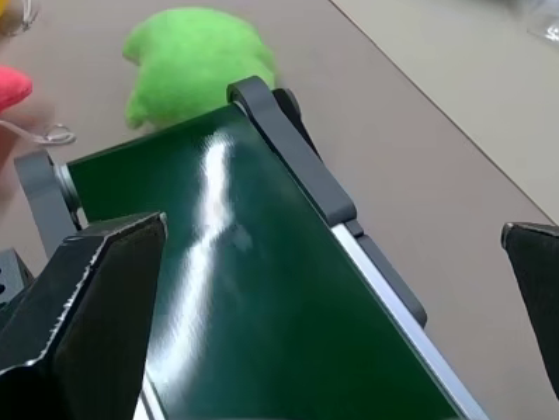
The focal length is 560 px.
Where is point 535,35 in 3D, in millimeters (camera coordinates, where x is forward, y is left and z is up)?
(380, -178, 121)

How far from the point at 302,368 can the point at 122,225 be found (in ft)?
0.331

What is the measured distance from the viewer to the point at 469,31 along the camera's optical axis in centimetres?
38.3

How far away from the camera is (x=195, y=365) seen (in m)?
0.172

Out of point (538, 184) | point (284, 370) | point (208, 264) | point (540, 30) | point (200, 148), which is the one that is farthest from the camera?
point (540, 30)

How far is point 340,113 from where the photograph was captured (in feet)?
1.108

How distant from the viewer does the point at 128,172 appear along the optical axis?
0.223m

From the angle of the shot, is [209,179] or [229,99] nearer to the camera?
[209,179]

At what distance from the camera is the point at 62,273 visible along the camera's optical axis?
2.71 inches

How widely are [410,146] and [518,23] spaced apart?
0.500ft

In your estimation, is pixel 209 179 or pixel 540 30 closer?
pixel 209 179

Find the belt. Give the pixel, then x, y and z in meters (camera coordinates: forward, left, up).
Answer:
(260, 316), at (0.181, 0.006, -0.034)

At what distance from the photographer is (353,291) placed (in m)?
0.186

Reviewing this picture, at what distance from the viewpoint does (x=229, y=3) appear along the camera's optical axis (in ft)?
1.336

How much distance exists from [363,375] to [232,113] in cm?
12.7

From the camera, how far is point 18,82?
1.030 ft

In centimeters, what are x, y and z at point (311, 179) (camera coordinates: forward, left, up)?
(21.3, -1.2, 1.2)

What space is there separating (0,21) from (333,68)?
240 millimetres
